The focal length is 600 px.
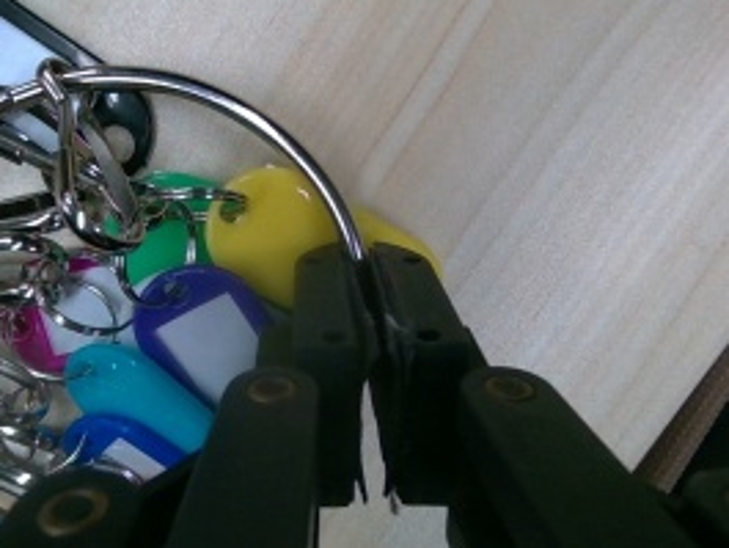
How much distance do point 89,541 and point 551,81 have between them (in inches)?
4.20

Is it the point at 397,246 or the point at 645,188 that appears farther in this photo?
the point at 645,188

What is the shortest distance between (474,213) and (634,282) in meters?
0.04

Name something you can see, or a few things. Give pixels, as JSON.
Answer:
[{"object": "large metal ring", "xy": [262, 125]}]

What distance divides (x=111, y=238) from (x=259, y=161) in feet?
0.11

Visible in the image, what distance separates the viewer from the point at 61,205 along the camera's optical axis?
3.03 inches

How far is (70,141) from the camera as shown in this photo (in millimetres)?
79

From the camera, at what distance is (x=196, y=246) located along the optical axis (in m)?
0.09

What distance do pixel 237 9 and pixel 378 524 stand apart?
0.348ft

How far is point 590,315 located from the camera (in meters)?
0.13

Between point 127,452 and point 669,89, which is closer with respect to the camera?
point 127,452

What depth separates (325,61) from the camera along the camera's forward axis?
107 mm

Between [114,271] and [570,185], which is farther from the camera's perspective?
[570,185]

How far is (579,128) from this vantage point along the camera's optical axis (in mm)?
119

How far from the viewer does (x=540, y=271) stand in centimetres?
12.4

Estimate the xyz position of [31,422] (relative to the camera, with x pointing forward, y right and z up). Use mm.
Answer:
(93, -55, -25)

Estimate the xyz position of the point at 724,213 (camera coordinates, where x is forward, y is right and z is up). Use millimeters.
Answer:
(129, 73, 12)

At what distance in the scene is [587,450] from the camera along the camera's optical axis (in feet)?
0.21
